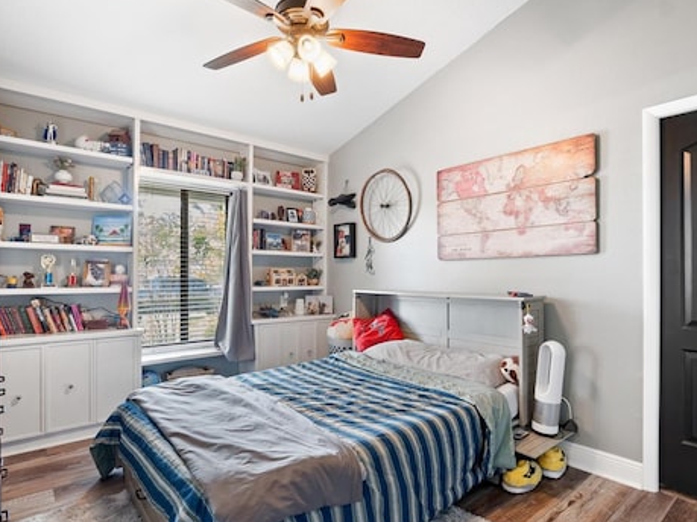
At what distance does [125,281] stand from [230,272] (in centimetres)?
90

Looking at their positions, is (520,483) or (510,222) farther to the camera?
(510,222)

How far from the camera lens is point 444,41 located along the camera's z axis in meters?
3.28

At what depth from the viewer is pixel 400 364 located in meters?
2.96

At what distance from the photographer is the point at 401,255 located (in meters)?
3.92

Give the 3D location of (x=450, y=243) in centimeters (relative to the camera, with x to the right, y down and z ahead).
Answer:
(86, -14, 343)

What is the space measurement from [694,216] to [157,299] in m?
4.27

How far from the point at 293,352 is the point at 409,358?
5.66ft

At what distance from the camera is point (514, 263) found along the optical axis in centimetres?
300

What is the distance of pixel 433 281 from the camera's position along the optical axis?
3602mm

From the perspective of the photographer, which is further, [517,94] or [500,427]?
[517,94]

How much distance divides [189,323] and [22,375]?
1454 mm

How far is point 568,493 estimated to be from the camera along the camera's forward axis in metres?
2.26

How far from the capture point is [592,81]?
262 centimetres

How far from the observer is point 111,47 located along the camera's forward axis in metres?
2.98

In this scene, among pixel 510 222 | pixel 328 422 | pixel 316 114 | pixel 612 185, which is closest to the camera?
pixel 328 422

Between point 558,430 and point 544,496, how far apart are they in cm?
46

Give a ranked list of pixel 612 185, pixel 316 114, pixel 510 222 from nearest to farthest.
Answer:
pixel 612 185, pixel 510 222, pixel 316 114

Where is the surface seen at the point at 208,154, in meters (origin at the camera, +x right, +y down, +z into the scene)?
(-1.39, -1.07, 4.36)

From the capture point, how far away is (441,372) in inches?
108

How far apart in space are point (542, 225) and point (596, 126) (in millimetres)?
690

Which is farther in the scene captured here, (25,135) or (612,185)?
(25,135)

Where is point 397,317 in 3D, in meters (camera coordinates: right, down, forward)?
(0.47, 0.55, 3.87)
